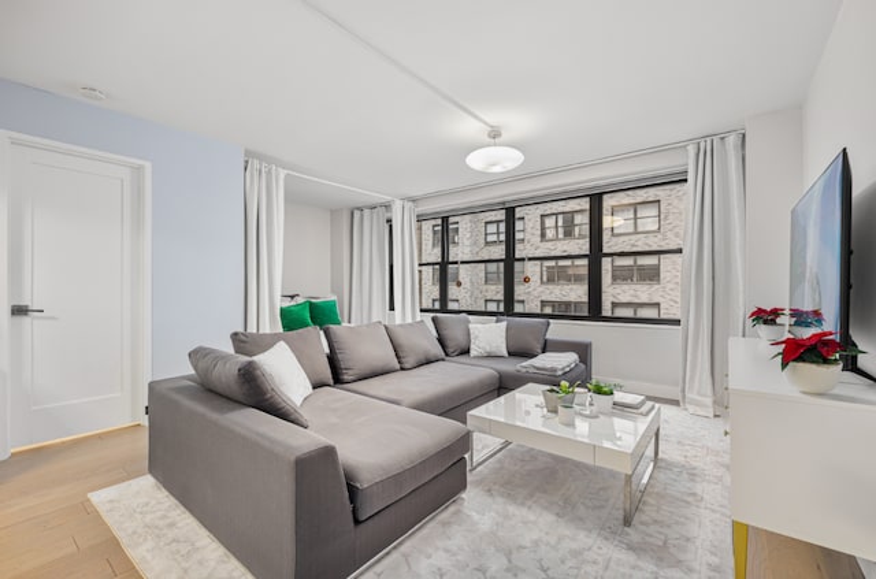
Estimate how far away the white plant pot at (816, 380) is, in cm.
117.0
